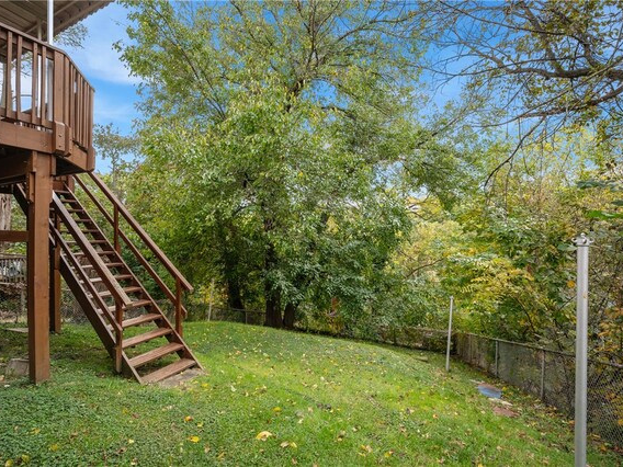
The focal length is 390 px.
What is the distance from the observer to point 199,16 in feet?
32.5

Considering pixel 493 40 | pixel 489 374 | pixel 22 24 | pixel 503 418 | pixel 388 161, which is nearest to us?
pixel 493 40

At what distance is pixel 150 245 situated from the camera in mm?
5616

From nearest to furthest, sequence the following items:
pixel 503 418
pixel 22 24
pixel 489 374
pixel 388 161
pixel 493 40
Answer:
pixel 493 40 → pixel 503 418 → pixel 22 24 → pixel 489 374 → pixel 388 161

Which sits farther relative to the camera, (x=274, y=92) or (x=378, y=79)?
(x=378, y=79)

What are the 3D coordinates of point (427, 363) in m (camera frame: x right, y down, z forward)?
(2.76, 3.11, 9.39)

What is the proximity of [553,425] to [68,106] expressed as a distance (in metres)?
7.32

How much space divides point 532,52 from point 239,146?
477cm

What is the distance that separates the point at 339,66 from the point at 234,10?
123 inches

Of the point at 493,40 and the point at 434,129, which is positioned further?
the point at 434,129

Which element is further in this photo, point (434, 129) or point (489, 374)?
point (434, 129)

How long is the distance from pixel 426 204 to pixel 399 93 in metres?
4.60

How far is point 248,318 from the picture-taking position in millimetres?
12480

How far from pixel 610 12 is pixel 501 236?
13.6 feet

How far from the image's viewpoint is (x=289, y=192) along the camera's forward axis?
25.1 ft

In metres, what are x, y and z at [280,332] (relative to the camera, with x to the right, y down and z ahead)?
(-0.75, 2.36, 9.26)

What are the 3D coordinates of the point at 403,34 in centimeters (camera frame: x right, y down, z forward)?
(96, -209, 412)

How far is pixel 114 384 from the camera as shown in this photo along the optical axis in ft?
14.0

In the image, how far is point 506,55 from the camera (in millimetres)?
3865

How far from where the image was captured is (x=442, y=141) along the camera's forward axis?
36.5ft

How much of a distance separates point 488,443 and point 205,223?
5.95 meters

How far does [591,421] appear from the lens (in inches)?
212

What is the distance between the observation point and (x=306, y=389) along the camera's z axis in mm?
4949
